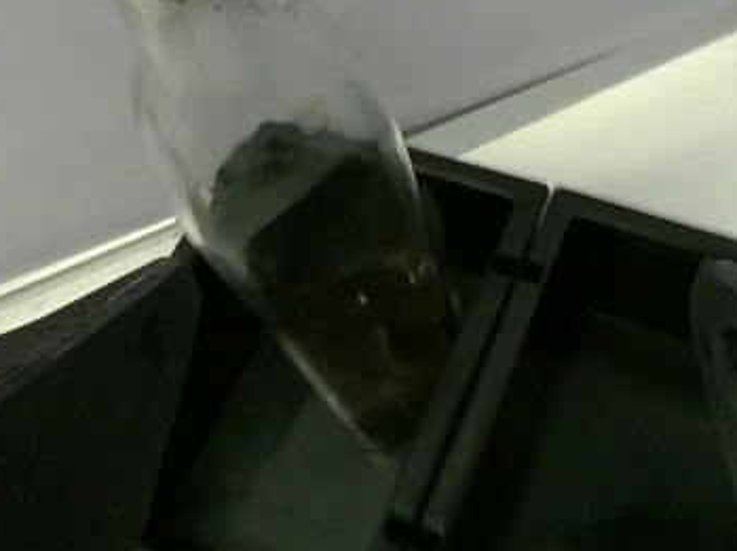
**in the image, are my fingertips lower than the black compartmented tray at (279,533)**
No.

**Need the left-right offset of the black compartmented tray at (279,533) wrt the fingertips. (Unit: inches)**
Looks like 2.3 in left.

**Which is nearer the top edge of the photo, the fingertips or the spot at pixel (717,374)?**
The fingertips are closer to the top edge than the spot at pixel (717,374).

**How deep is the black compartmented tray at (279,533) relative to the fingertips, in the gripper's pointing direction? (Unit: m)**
About 0.016 m, forward only.

